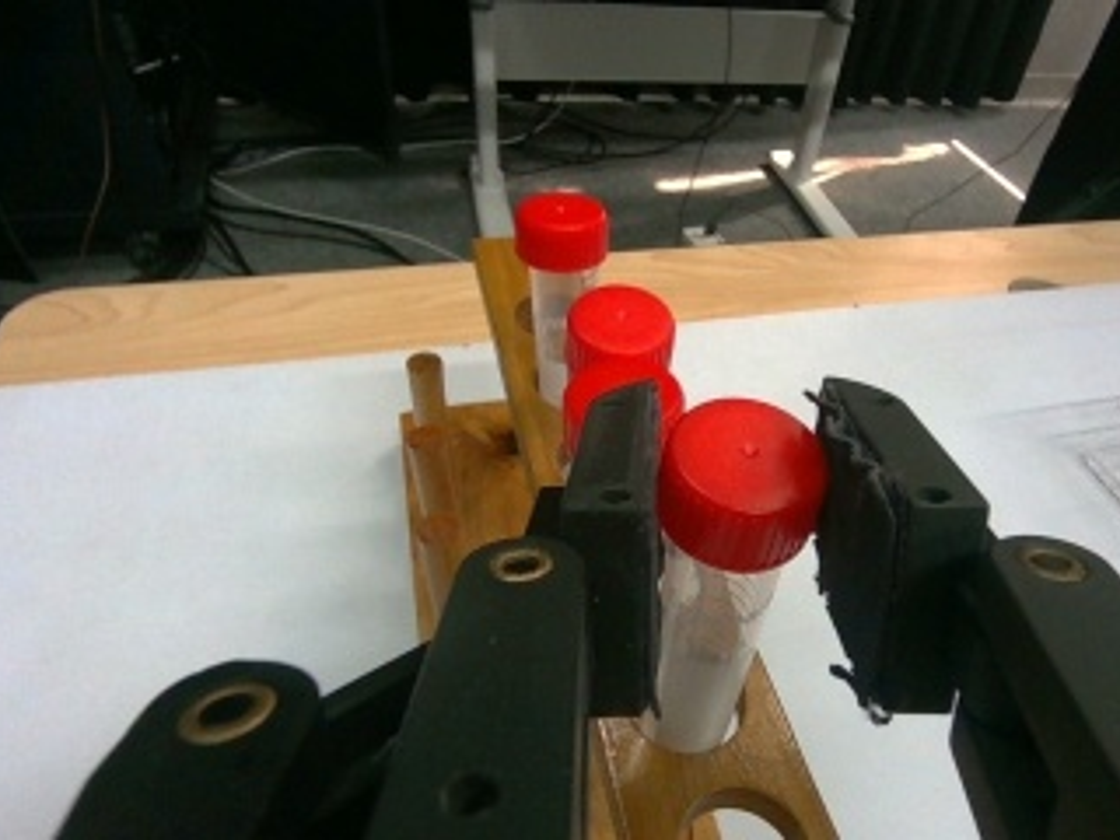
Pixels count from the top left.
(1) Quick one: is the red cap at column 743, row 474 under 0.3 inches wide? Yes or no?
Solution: No.
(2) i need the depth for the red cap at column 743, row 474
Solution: 8.7 centimetres.
